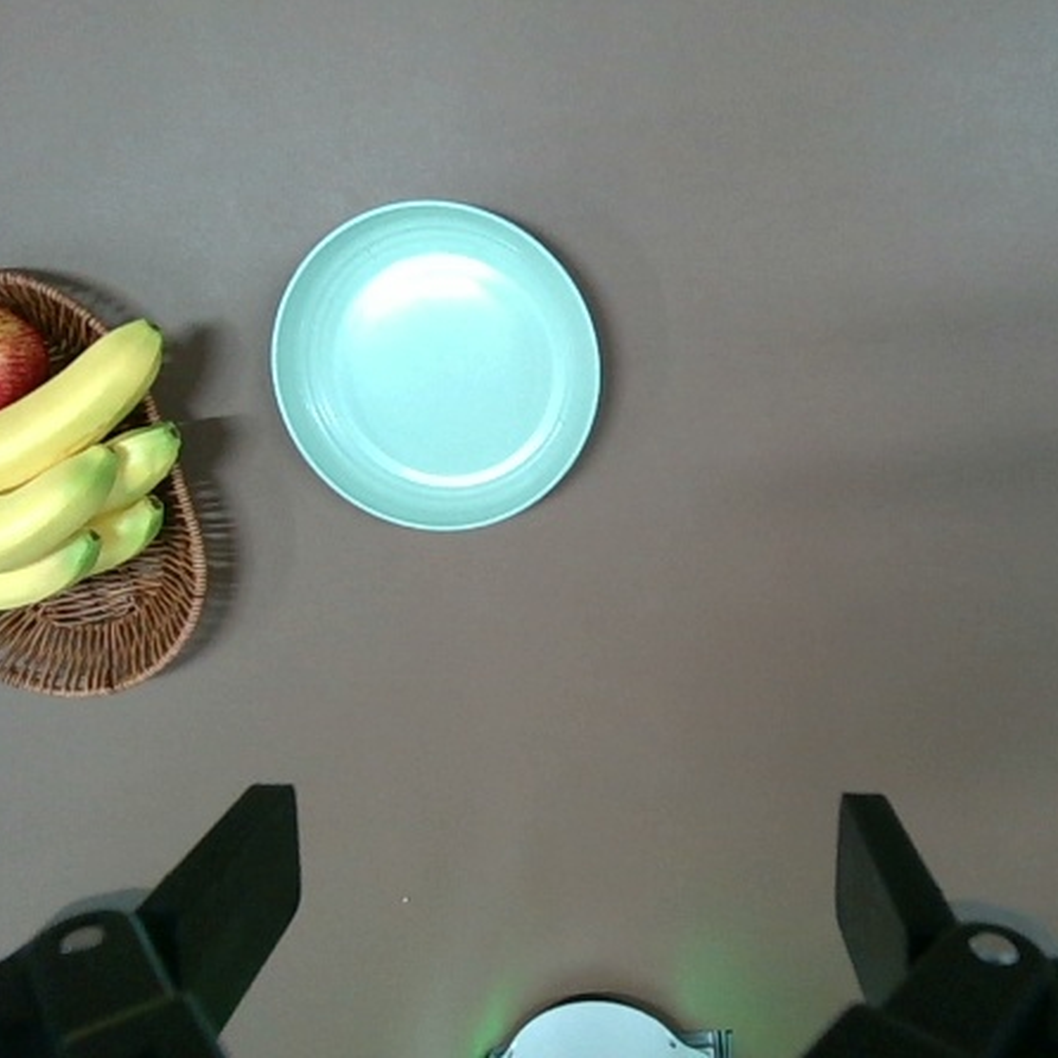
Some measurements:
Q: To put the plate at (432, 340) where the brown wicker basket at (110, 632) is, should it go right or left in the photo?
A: left
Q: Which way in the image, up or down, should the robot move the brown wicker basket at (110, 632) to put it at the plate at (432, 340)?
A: up
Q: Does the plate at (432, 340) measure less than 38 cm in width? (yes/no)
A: yes
